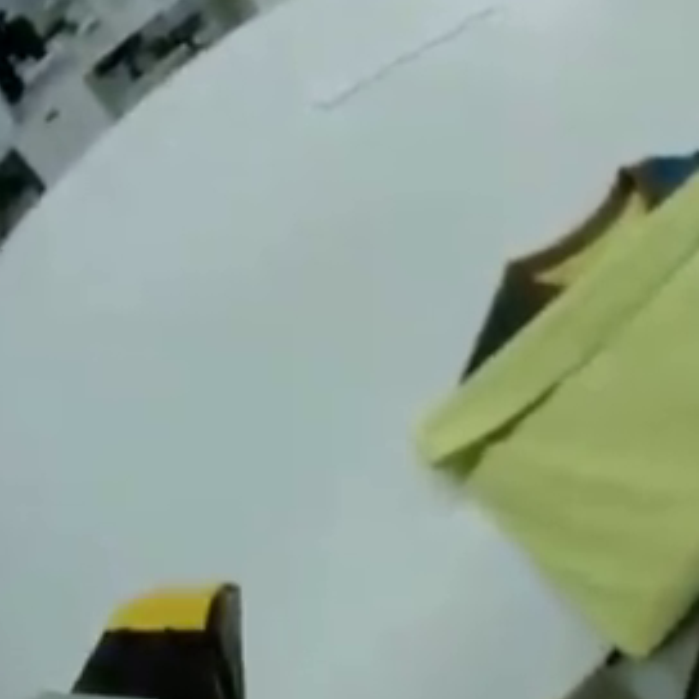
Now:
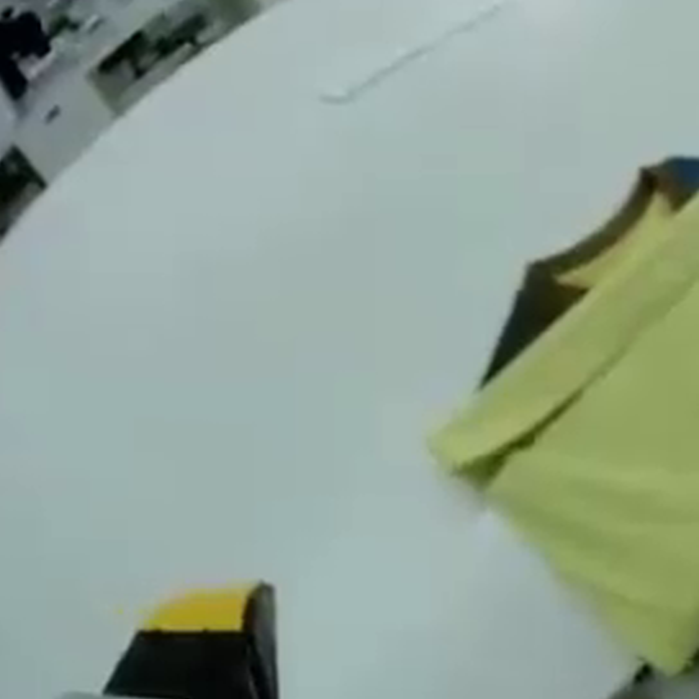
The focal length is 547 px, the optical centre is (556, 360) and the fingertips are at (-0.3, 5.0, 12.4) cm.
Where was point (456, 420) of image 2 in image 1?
[436, 414]
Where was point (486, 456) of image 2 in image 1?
[465, 449]
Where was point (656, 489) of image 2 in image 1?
[629, 480]
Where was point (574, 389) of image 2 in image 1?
[550, 383]
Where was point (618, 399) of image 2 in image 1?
[593, 393]
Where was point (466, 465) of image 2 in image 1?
[445, 458]
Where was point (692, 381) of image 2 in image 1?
[665, 375]
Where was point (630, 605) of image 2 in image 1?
[602, 593]
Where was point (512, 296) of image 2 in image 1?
[492, 294]
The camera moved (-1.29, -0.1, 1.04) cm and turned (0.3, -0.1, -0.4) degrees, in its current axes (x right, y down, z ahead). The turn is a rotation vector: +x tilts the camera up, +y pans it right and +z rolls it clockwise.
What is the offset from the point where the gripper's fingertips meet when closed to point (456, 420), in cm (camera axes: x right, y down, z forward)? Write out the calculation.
Match in image 1: (436, 414)
Lens distortion: too large to triangulate
Depth ≈ 29.4 cm
Right of the camera = (x - centre x) × depth / focal length = (456 - 556) × 29.4 / 547 = -5.4 cm
Down from the camera = (y - centre y) × depth / focal length = (420 - 360) × 29.4 / 547 = 3.2 cm
From the fingertips = (right, down, depth) - fingertips = (-5.4, 3.2, 29.4) - (-0.3, 5.0, 12.4) = (-5.1, -1.8, 17.0) cm
Between the fingers? no
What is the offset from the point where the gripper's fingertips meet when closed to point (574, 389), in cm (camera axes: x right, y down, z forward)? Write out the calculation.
Match in image 1: (550, 383)
Lens distortion: small
Without the rotation = (550, 383) rotated by (-0.3, 0.1, 0.4) degrees = (551, 386)
Disparity in x = 551 - 574 = -23 px
Pixels from centre = 551 - 556 = -5 px
Depth = (focal length × move right - pixels from centre × move ahead) / disparity = (547 × (-1.29) - (-5) × 1.04) / (-23) = (-705.63 - (-5.2)) / (-23) = -700.43 / (-23) = 30.5 cm
Right of the camera = (x - centre x) × depth / focal length = (574 - 556) × 30.5 / 547 = 1.0 cm
Down from the camera = (y - centre y) × depth / focal length = (389 - 360) × 30.5 / 547 = 1.6 cm
From the fingertips = (right, down, depth) - fingertips = (1.0, 1.6, 30.5) - (-0.3, 5.0, 12.4) = (1.3, -3.4, 18.1) cm
Between the fingers? no
